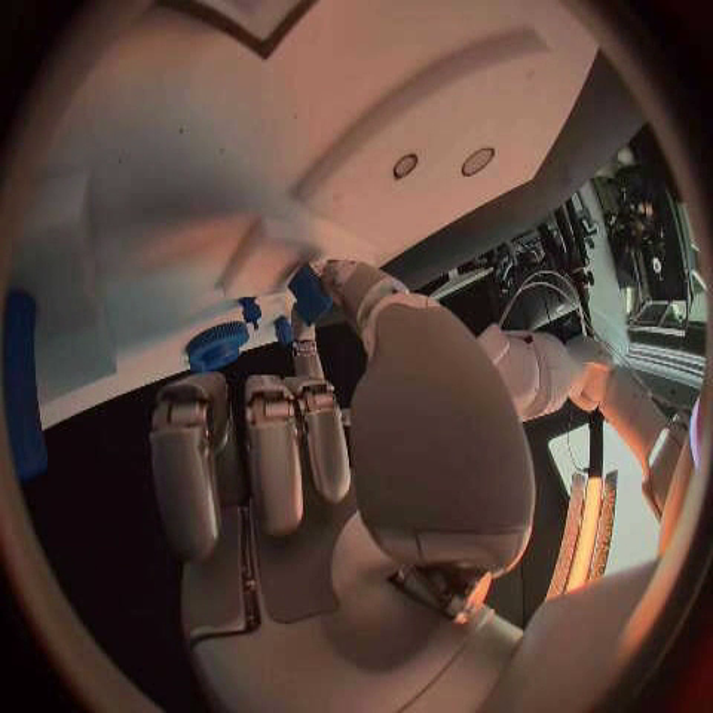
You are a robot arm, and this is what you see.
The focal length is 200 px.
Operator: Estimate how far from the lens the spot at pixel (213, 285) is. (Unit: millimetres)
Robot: Around 96 mm.
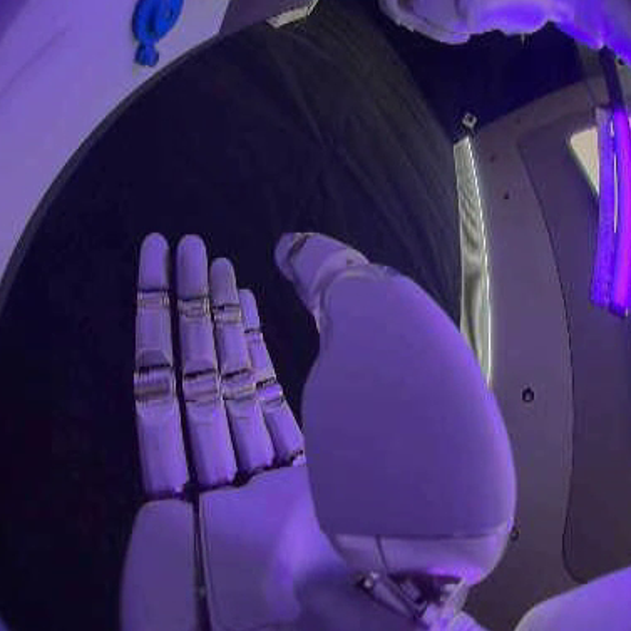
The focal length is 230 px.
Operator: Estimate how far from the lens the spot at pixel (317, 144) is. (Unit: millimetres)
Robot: Around 771 mm.
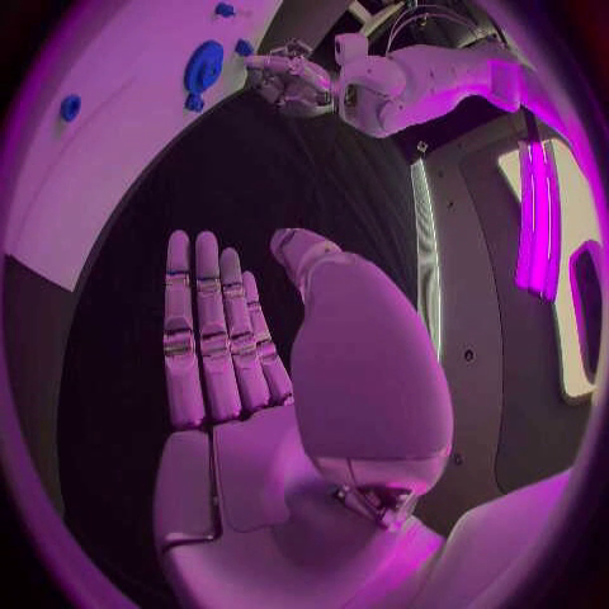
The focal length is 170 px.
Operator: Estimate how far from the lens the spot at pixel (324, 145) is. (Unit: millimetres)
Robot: Around 842 mm.
